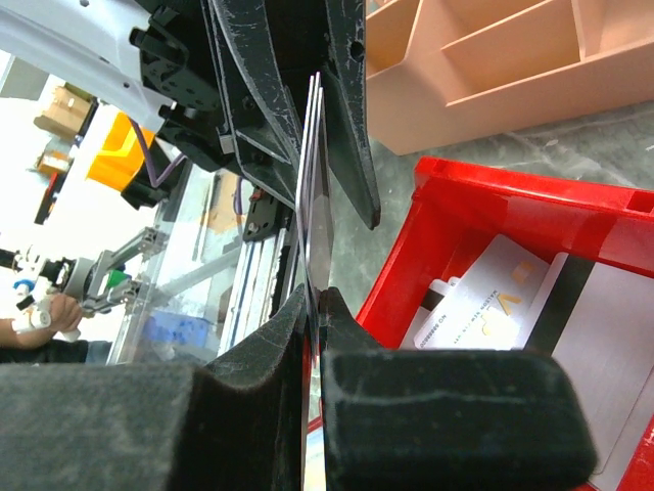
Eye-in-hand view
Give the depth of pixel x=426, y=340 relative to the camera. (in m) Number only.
0.245

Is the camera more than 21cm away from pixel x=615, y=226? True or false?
false

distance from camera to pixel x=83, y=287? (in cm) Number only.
98.9

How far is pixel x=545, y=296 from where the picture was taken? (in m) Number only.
0.200

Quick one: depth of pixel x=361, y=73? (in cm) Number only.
18.9

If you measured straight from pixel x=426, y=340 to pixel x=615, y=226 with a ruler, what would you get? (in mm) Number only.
131

